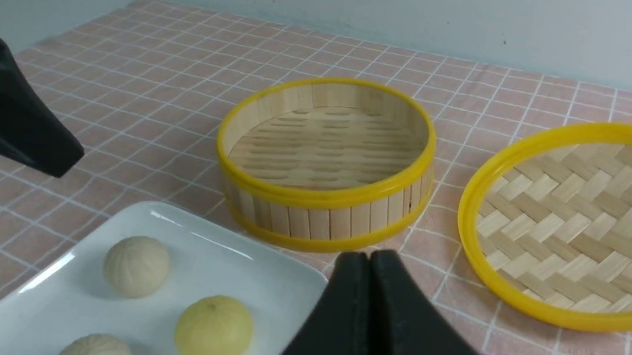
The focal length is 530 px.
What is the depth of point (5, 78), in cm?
28.3
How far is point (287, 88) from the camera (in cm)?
62.1
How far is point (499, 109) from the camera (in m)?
0.705
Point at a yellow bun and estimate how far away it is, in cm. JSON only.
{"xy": [214, 323], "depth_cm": 38.2}
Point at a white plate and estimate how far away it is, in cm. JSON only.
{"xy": [65, 307], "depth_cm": 44.4}
